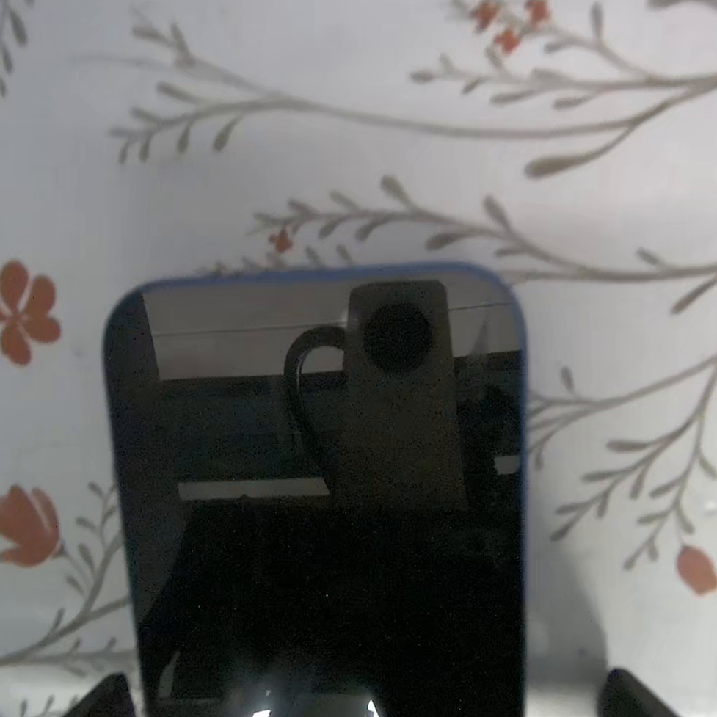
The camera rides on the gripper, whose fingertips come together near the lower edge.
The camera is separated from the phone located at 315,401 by 9 centimetres.
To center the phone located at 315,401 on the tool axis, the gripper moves 1 centimetre left and 5 centimetres up.
